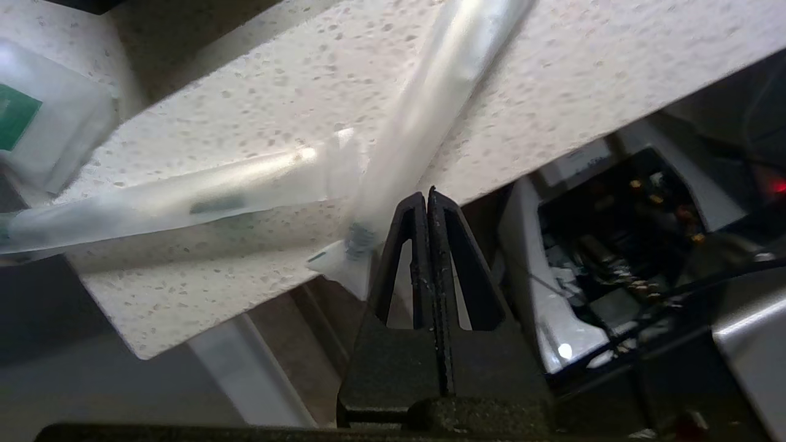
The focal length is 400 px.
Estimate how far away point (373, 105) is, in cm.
20.5
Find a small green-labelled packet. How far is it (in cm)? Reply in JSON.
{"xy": [37, 123], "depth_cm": 19.2}
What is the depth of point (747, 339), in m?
0.237
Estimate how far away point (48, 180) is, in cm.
21.4
